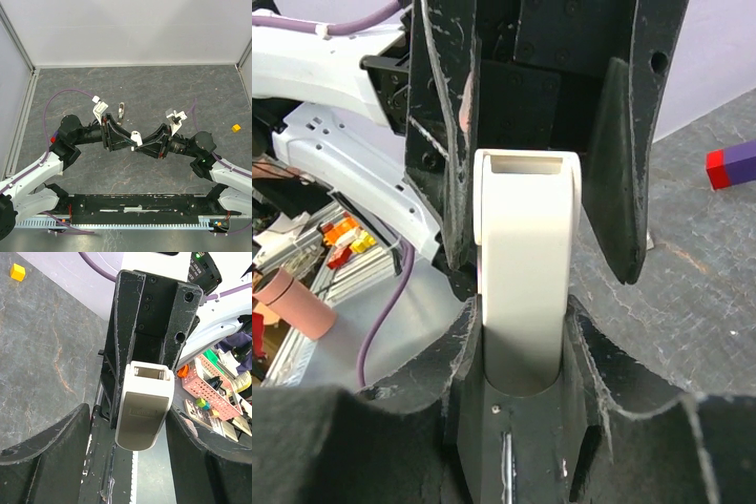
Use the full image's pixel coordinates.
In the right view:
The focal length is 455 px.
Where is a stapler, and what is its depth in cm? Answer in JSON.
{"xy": [525, 241], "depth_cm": 11.1}
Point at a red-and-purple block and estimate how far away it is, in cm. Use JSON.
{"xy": [735, 165], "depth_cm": 49.8}
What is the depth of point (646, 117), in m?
0.158
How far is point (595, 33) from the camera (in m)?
0.170
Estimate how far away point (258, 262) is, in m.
1.253
